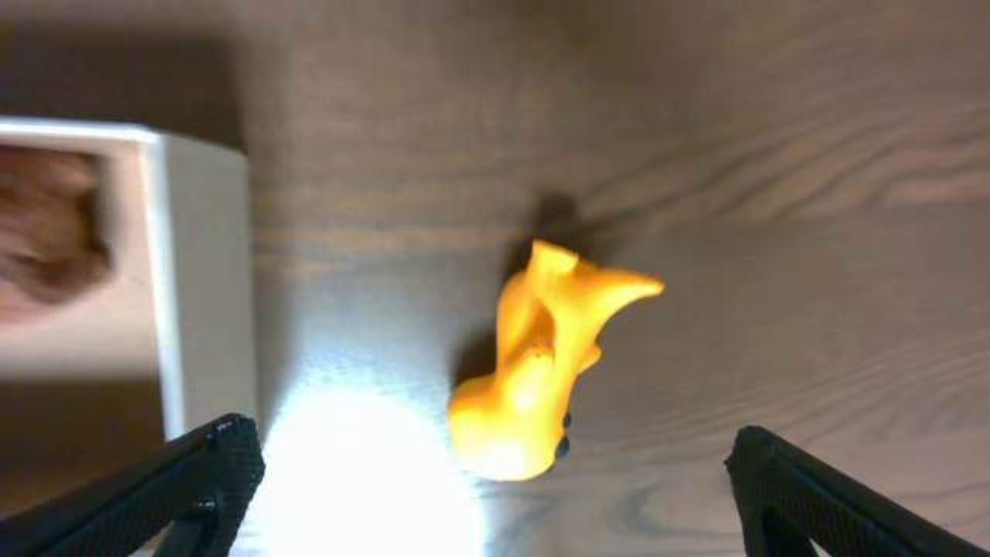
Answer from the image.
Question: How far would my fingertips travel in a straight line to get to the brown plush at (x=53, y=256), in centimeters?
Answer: I'd put it at 26.3 centimeters.

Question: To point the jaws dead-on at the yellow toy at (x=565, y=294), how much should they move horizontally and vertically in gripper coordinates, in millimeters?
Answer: The gripper should go 38 millimeters right and 45 millimeters down.

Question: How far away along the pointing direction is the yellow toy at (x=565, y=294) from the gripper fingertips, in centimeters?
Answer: Roughly 16.1 centimeters.

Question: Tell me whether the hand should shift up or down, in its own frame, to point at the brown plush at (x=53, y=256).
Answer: You'd move down.

